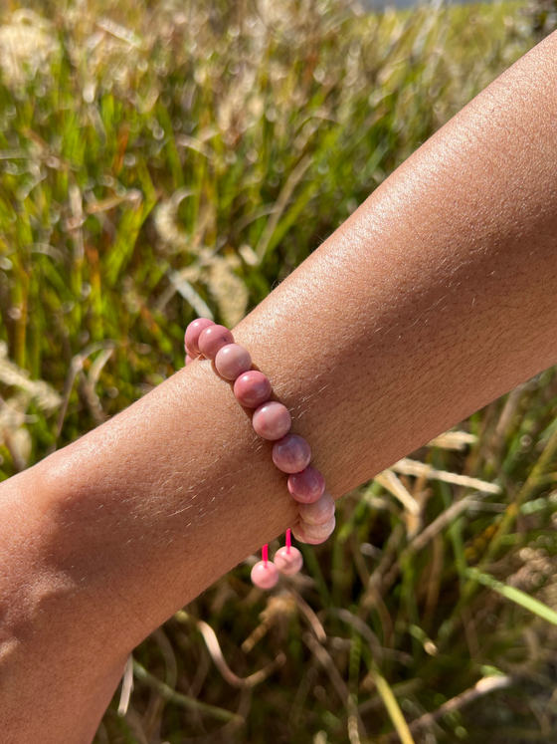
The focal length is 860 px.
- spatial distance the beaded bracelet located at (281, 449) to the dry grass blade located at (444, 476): 15 cm
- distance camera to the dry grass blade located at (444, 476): 37 cm
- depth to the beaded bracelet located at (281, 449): 23 cm
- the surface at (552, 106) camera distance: 22 cm
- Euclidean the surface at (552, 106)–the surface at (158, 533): 16 cm
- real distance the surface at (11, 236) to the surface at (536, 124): 28 cm
